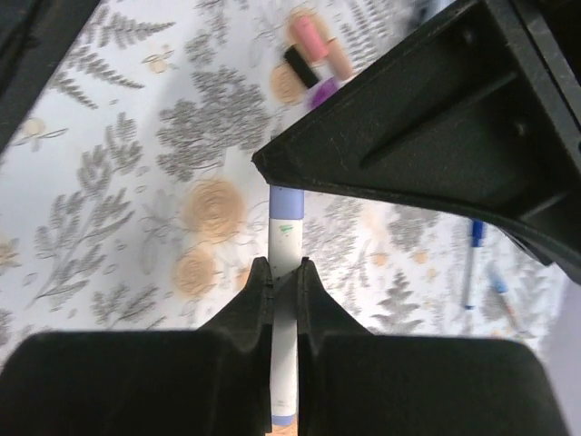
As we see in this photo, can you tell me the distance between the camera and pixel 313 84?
0.261 metres

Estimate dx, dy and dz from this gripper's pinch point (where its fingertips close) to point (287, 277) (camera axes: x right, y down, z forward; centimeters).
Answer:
(0.0, 0.1, -1.6)

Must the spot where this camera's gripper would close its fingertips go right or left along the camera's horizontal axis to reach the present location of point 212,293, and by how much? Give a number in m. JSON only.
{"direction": "left", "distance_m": 0.049}

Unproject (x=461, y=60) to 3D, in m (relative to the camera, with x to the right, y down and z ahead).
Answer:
(0.049, -0.046, 0.101)

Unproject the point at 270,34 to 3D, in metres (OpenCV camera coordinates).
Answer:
(-0.014, -0.129, 0.244)

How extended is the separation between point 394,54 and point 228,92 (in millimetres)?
152

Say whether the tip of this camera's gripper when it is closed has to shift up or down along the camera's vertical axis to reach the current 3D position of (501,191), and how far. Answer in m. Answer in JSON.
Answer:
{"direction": "up", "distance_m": 0.029}

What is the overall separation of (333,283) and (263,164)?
0.190m

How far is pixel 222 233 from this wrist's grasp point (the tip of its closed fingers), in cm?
9.6

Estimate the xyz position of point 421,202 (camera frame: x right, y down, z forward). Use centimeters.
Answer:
(4.1, -0.6, 11.3)

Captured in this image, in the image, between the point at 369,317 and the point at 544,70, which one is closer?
the point at 544,70

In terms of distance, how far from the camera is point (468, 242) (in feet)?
1.319

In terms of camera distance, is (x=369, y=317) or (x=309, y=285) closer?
(x=309, y=285)

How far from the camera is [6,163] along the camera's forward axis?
169 millimetres

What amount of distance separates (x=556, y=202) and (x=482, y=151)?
0.083ft

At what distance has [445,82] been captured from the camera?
0.103m

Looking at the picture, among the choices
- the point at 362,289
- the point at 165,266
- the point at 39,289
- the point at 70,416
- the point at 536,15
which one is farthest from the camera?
the point at 362,289

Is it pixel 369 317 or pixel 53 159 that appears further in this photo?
pixel 369 317

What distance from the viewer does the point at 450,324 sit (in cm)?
39.3

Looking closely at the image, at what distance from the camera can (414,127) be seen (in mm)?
108

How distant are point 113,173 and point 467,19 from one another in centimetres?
17.8

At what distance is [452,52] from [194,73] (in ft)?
0.530

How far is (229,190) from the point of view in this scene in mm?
234

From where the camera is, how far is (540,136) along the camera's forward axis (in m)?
0.098

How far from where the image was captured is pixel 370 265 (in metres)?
0.314

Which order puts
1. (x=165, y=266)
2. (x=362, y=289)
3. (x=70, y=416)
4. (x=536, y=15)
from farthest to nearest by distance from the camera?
(x=362, y=289) → (x=165, y=266) → (x=536, y=15) → (x=70, y=416)

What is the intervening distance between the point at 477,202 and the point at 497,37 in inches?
1.82
